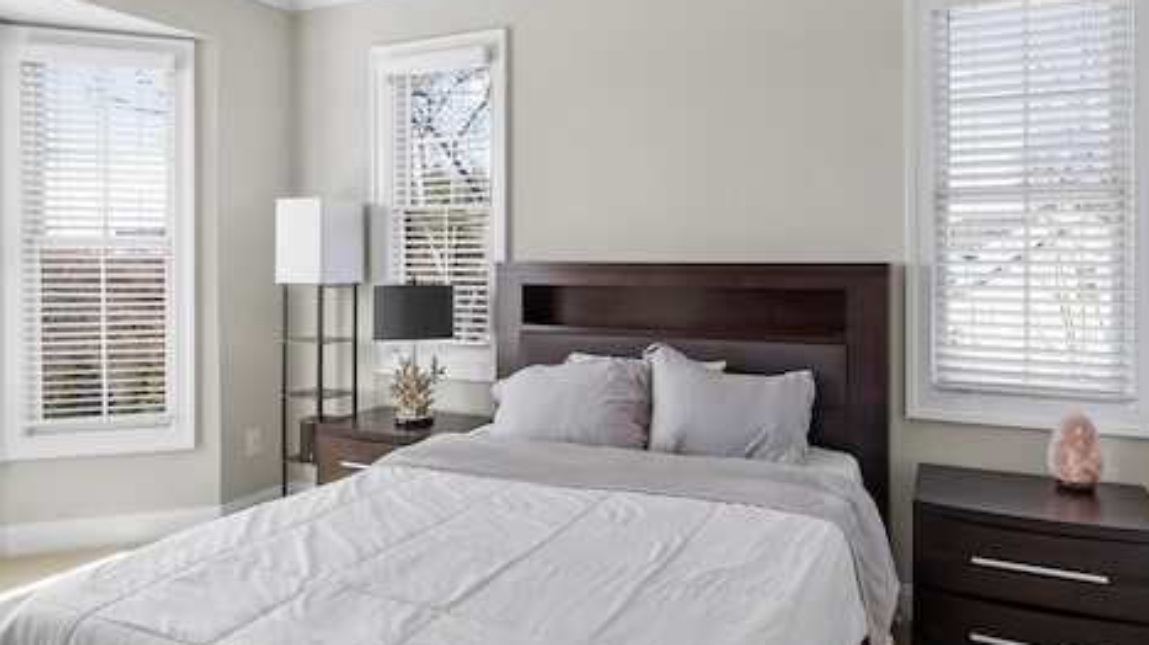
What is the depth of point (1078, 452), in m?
2.768
